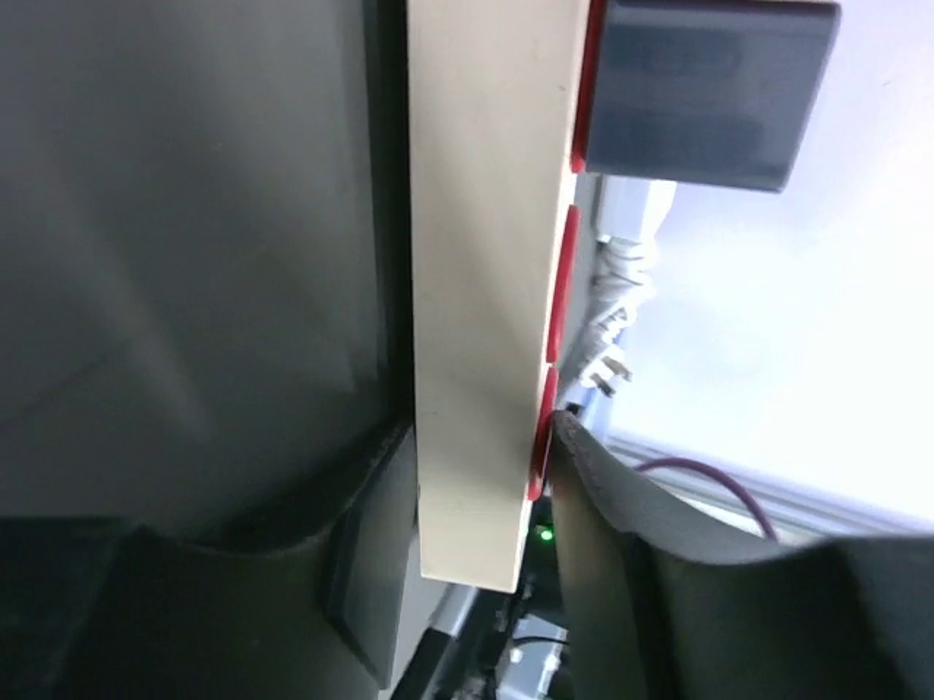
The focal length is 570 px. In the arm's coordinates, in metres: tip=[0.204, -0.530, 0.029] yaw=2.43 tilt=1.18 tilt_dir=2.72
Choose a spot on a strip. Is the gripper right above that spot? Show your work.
Strip: pixel (475, 292)
Where the gripper would land: (408, 404)
Gap right in the picture ≈ -0.010 m, ignoring height (the point only appears right of the landing spot because of the viewpoint)
Gap up in the picture ≈ 0.045 m
Picture right, in the arm's axes = (cos(yaw), sin(yaw)) = (cos(2.43), sin(2.43)) = (-0.757, 0.653)
Picture up, in the arm's axes = (-sin(yaw), cos(yaw)) = (-0.653, -0.757)
Move = gap right × picture right + gap up × picture up = -0.010 × (-0.757, 0.653) + 0.045 × (-0.653, -0.757) = (-0.022, -0.041) m
New position = tip + move = (0.204, -0.530) + (-0.022, -0.041) = (0.182, -0.571) m
Length of the move = √((-0.022)² + (-0.041)²) = 0.047 m
Lined up (within 0.02 m)? 0.047 ≥ 0.02, so no
